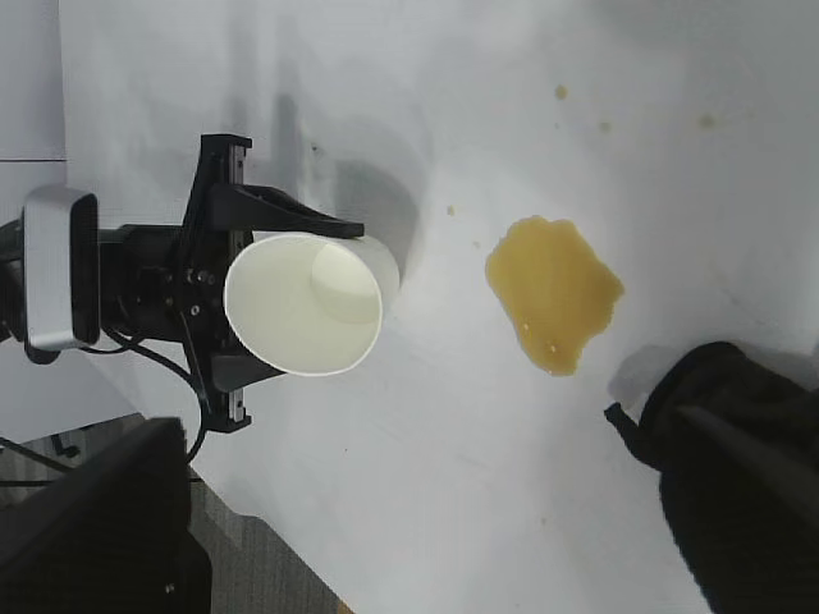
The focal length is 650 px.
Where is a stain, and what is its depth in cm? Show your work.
Location: (558, 294)
Edges: (506, 235), (590, 338)
Size in pixels = sqrt((590 - 506)^2 + (338 - 235)^2) = 133 px
Physical size: about 6.3 cm
Depth = focal length * physical size / size in pixels = 650 * 6.3 / 133 = 30.8 cm
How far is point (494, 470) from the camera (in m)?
0.34
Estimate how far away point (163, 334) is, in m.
0.33
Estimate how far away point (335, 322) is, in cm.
35.1
